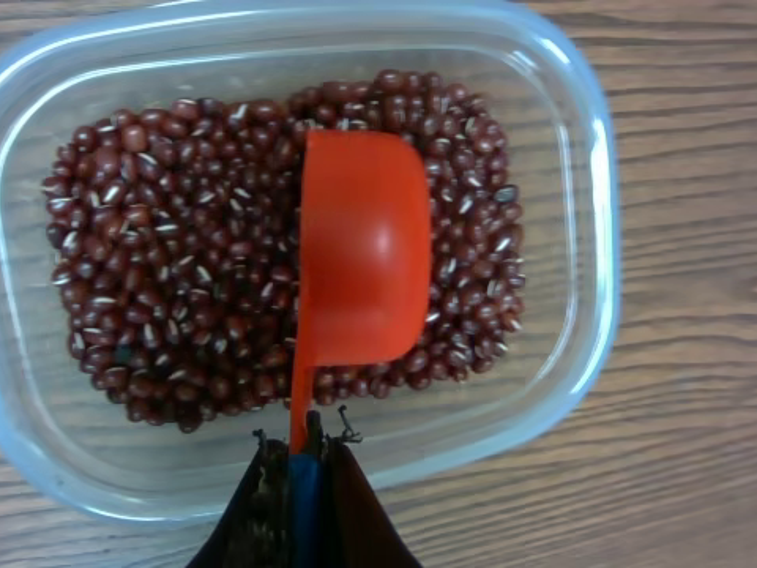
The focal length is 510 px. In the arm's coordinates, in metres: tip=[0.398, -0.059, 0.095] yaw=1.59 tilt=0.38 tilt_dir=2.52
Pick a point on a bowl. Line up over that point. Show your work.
Bowl: pixel (245, 49)
Spot straight below the gripper: (273, 372)
Gap right in the image ≈ -0.003 m
Gap up in the image ≈ 0.103 m
Image right, in the arm's axes = (cos(yaw), sin(yaw)) = (cos(1.59), sin(1.59)) = (-0.019, 1.000)
Image up, in the arm's axes = (-sin(yaw), cos(yaw)) = (-1.000, -0.019)
Move = gap right × image right + gap up × image up = -0.003 × (-0.019, 1.000) + 0.103 × (-1.000, -0.019) = (-0.103, -0.005) m
New position = tip + move = (0.398, -0.059) + (-0.103, -0.005) = (0.295, -0.064) m
Length of the move = √((-0.103)² + (-0.005)²) = 0.103 m
Lined up before moving (within 0.02 m)? 0.103 ≥ 0.02, so no
